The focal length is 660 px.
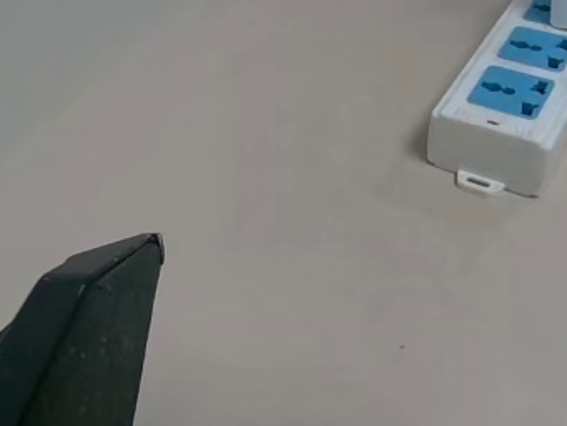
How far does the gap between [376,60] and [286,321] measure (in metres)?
0.19

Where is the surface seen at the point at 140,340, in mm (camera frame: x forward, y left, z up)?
(94, 20, -18)

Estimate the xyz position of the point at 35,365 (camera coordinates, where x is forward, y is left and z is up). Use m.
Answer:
(0.065, 0.024, -0.015)

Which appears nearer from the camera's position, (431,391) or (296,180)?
(431,391)

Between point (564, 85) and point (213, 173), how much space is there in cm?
18.1

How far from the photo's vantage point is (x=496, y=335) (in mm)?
263

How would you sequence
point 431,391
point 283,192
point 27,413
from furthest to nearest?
1. point 283,192
2. point 431,391
3. point 27,413

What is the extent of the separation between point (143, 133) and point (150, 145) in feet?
0.04

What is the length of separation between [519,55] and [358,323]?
0.16 meters

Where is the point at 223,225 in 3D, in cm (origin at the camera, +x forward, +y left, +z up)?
(32.0, 2.9, -0.6)

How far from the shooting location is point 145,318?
9.6 centimetres

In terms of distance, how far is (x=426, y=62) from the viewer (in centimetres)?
38.4

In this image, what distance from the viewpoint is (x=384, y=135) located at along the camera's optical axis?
1.143 ft

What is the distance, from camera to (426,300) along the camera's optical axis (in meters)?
0.28

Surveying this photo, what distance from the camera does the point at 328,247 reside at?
11.99 inches

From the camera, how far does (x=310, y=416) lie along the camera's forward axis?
0.24 metres

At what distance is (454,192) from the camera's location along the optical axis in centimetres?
31.8

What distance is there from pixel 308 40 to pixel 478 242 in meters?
0.18

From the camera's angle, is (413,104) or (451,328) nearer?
(451,328)

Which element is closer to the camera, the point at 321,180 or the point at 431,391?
the point at 431,391

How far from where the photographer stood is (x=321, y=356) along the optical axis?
0.26 m

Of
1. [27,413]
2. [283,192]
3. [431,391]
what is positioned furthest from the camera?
[283,192]

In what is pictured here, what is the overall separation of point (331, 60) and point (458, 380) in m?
0.22
